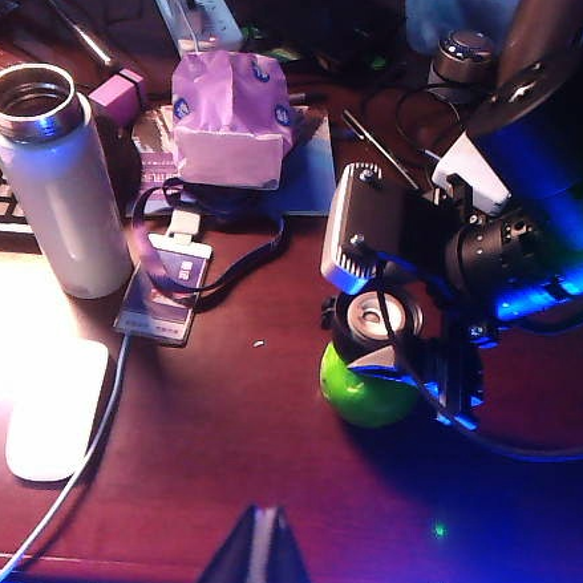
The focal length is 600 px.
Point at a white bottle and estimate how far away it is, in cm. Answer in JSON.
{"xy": [40, 130], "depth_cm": 38.5}
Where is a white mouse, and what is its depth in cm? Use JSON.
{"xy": [55, 405], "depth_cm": 46.1}
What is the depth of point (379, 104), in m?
0.713
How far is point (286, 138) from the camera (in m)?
0.584
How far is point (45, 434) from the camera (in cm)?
44.9
